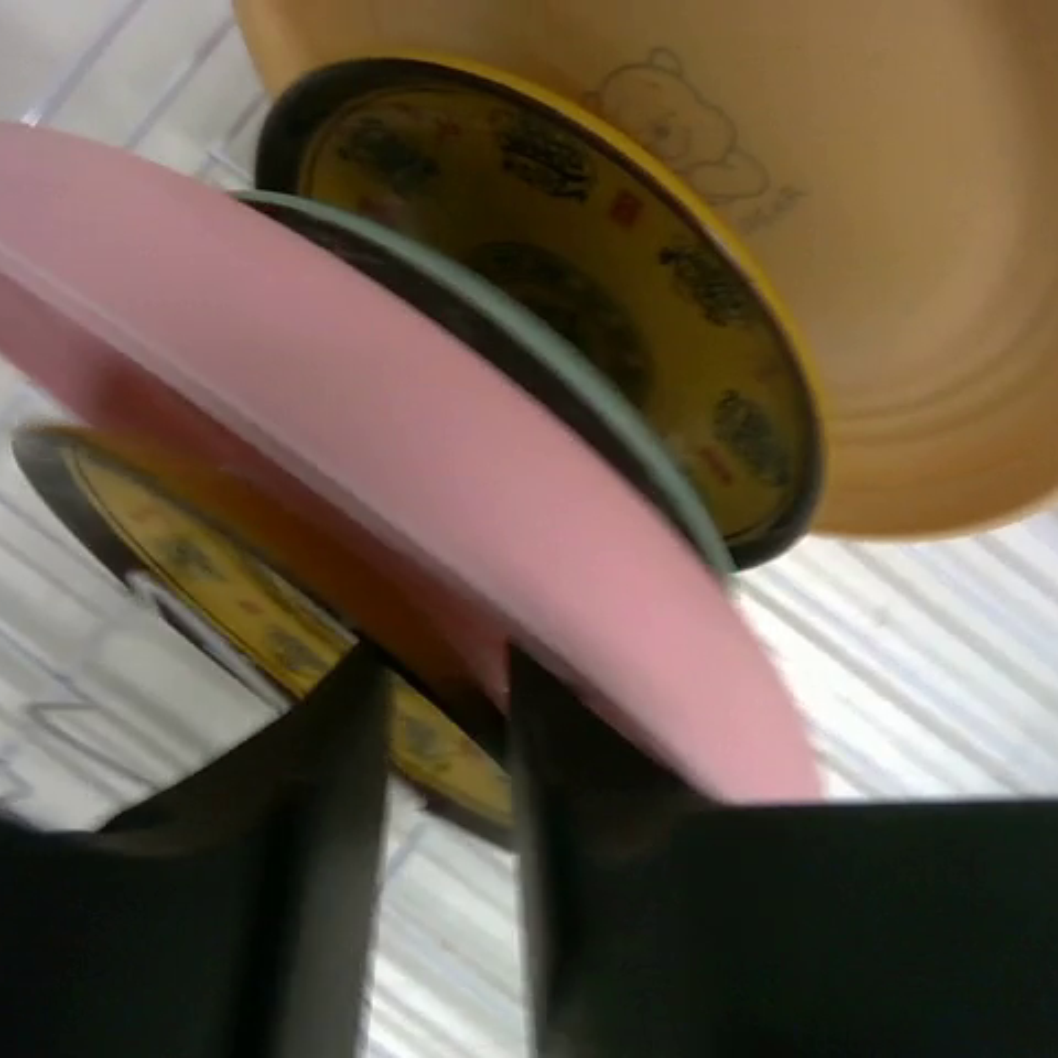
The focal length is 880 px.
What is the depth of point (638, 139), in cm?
17.9
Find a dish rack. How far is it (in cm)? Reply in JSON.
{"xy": [1001, 662], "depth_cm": 28.6}
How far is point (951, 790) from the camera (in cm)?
28.4
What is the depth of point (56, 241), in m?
0.087
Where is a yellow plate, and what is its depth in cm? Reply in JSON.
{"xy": [468, 159], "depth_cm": 17.7}
